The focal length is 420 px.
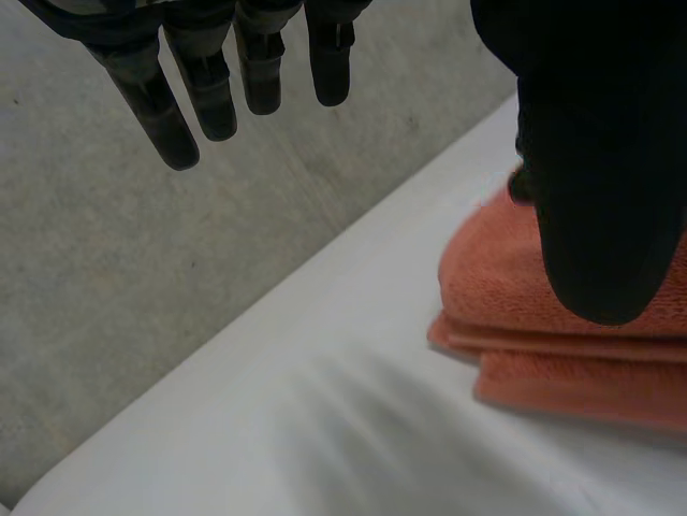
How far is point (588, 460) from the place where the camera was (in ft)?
0.602

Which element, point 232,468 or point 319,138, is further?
point 319,138

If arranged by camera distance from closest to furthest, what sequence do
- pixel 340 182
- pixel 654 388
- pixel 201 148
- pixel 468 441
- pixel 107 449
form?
pixel 654 388 → pixel 468 441 → pixel 107 449 → pixel 201 148 → pixel 340 182

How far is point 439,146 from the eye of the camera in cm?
73.8

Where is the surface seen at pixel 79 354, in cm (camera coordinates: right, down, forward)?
(-34.3, 12.0, 54.2)

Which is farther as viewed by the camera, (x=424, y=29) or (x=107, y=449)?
(x=424, y=29)

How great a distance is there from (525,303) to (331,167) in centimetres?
48.6

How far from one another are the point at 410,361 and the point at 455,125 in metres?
0.551

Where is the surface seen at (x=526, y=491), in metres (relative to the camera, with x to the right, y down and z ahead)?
(0.082, 0.104, 0.189)

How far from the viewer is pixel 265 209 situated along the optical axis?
2.044 ft

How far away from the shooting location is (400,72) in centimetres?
69.2

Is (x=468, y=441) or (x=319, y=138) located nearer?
(x=468, y=441)

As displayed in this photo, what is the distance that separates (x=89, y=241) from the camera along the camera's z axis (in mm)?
533

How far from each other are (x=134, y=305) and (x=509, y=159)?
52.6cm

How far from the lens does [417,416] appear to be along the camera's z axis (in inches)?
10.66

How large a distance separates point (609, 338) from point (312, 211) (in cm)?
50.6

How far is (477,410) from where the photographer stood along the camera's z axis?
0.806 ft

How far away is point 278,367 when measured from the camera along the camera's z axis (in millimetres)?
437

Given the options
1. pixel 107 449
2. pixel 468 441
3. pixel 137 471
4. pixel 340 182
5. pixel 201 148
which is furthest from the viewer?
pixel 340 182

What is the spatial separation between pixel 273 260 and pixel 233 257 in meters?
0.059

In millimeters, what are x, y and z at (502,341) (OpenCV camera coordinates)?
(90, 45, 238)

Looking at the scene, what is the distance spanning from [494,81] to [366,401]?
686mm

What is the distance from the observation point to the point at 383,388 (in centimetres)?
31.5
